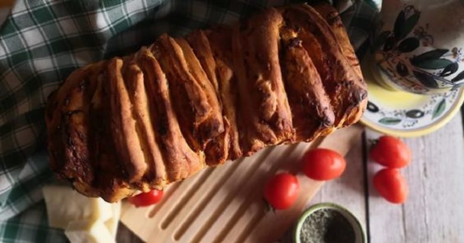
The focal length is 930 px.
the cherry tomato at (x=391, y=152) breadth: 2.8 cm
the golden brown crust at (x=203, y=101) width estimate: 10.1 cm
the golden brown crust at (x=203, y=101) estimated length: 24.9 cm
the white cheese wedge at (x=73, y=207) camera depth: 82.9 cm
